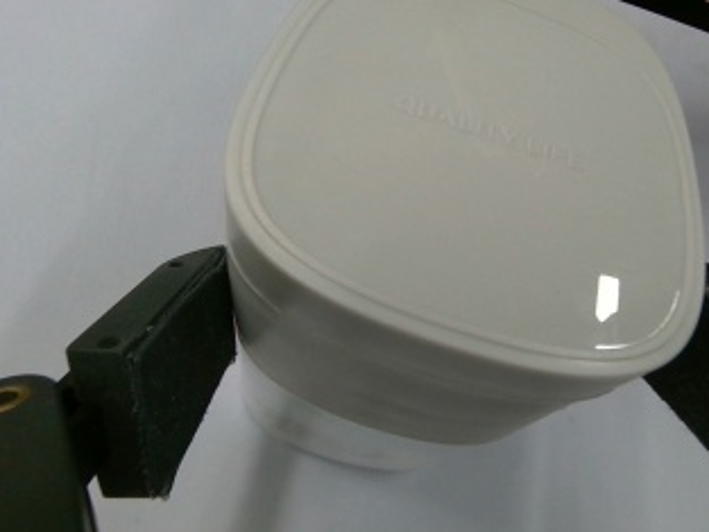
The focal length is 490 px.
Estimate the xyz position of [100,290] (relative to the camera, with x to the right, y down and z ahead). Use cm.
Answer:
(-8.7, 0.9, 17.4)

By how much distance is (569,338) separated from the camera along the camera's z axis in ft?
0.212

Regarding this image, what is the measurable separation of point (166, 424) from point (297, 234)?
0.117ft

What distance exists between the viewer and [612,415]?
18.0 centimetres

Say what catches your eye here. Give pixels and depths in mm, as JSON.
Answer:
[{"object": "lid", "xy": [467, 177], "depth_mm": 73}]

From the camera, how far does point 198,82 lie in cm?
22.5

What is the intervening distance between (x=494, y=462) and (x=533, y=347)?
12.0 centimetres

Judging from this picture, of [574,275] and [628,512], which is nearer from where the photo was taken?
[574,275]

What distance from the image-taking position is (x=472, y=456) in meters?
0.166

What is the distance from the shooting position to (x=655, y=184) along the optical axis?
0.075 metres

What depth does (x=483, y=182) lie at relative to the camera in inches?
2.88

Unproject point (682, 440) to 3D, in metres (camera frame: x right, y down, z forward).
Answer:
(0.125, 0.067, 0.179)

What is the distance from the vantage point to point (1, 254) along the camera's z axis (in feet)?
0.573

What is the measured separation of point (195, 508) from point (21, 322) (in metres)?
0.083

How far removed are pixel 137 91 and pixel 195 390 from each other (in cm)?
17.8

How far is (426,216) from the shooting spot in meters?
0.070

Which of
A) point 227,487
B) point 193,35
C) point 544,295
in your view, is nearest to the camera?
point 544,295

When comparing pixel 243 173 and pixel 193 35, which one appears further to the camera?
pixel 193 35
